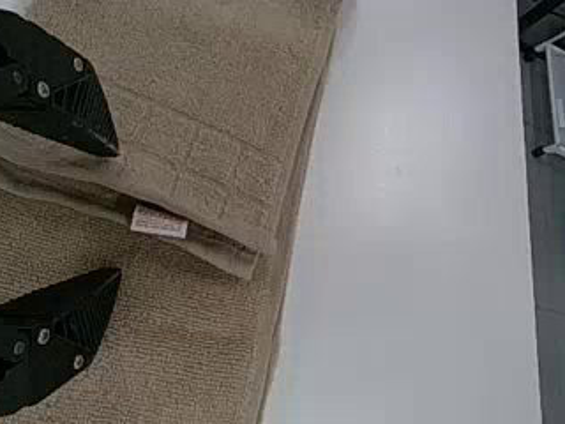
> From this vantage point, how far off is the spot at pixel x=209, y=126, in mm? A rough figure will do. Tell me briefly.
The camera is 222 mm from the spot at pixel x=209, y=126.
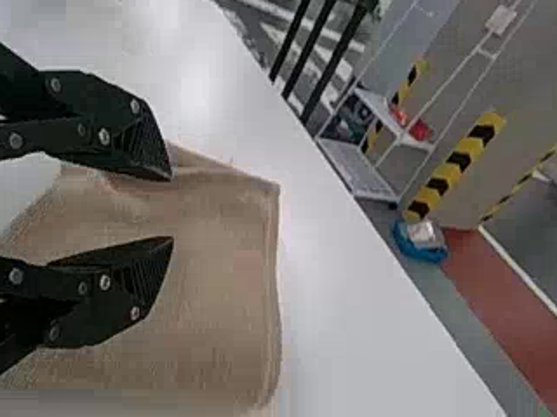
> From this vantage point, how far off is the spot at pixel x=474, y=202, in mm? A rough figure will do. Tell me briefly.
The camera is 2424 mm from the spot at pixel x=474, y=202.
